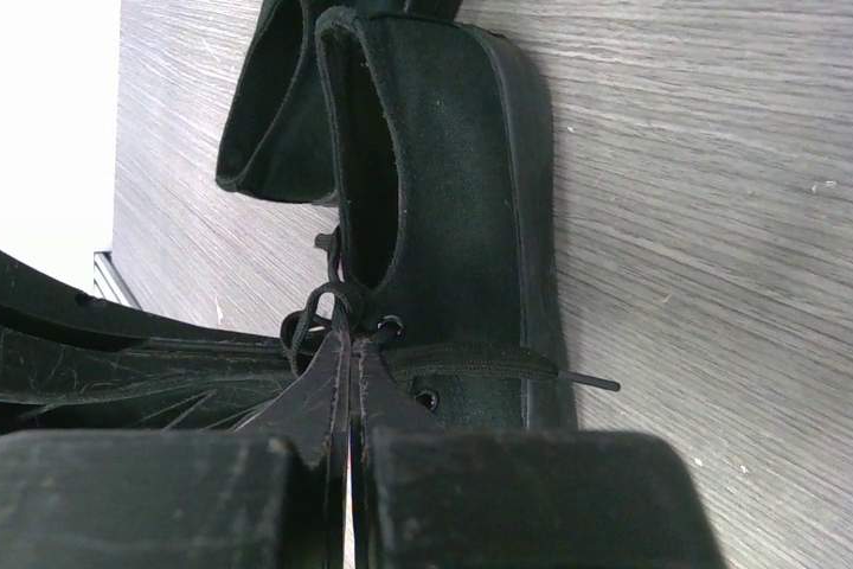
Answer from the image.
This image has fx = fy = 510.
The gap from the gripper tips to the shoe at pixel 437,95 is around 83mm.
